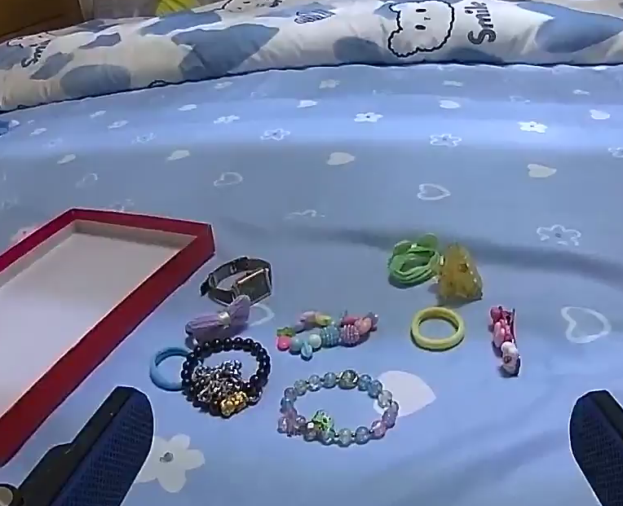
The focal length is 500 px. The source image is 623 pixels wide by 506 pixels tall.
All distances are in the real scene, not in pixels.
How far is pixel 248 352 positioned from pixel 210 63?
3.097 ft

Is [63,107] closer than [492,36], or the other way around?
[492,36]

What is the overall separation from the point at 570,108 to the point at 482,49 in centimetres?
35.8

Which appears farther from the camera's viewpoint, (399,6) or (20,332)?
(399,6)

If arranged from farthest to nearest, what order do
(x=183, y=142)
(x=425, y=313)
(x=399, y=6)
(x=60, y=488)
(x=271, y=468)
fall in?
1. (x=399, y=6)
2. (x=183, y=142)
3. (x=425, y=313)
4. (x=271, y=468)
5. (x=60, y=488)

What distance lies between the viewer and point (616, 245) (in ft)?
1.258

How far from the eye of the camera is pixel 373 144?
65.2cm

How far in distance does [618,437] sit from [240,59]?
1.150m

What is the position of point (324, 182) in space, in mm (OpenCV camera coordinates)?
(14, -81, 574)

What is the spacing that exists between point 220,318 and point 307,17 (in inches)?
38.22

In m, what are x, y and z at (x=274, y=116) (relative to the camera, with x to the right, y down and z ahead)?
(-0.063, -0.224, 0.806)

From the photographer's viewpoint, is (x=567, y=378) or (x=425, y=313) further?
(x=425, y=313)

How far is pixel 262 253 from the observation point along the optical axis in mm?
457

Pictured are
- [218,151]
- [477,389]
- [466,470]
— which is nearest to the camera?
[466,470]

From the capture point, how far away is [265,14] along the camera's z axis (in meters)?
1.182

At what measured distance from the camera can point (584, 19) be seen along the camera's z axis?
95.4 centimetres

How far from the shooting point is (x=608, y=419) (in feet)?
0.285

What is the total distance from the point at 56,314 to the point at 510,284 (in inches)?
15.14

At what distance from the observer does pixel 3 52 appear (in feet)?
4.222

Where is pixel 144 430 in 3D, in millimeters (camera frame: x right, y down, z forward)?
(-40, 42, 109)

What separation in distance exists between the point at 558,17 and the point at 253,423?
3.648 ft

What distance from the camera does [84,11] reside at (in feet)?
5.947

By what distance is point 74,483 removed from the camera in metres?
0.077
